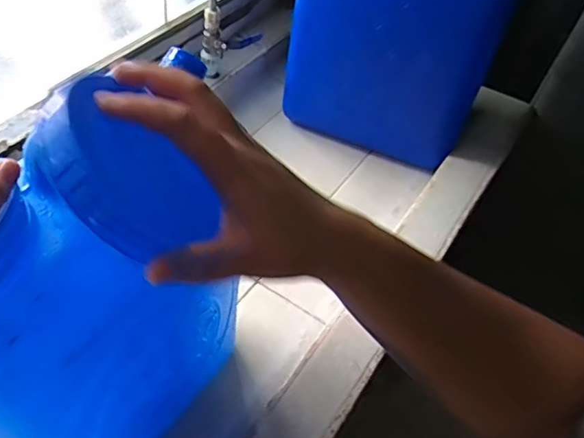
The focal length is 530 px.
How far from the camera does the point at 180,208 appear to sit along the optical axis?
0.894 ft

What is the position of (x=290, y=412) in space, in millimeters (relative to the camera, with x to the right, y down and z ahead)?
(-4, 222, 621)

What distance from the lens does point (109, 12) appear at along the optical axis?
6.658 ft

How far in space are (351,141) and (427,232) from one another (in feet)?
0.932

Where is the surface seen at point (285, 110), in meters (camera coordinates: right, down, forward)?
(-0.017, -0.215, 1.056)

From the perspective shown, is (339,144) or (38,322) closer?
(38,322)

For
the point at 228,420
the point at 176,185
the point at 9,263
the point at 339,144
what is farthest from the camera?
the point at 339,144

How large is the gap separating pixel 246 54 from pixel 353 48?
0.862 ft

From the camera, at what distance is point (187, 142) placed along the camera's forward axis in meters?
0.273

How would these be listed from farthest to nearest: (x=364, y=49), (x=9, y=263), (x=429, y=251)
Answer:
(x=364, y=49) > (x=429, y=251) > (x=9, y=263)

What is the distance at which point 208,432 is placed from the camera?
26.03 inches

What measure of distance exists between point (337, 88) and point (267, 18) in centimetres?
40.7

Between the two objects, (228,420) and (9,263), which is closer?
(9,263)

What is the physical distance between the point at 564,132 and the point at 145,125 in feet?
3.334

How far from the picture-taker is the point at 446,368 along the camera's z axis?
0.347 meters

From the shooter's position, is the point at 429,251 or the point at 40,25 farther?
the point at 40,25

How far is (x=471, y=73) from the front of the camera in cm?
96.2

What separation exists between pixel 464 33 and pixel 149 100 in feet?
2.400

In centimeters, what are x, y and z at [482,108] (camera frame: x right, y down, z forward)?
(34.2, -20.5, 103.1)

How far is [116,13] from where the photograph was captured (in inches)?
79.81

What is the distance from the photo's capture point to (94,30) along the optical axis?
207.9cm

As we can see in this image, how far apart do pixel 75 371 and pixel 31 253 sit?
0.353 ft

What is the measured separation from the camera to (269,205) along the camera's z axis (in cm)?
28.4
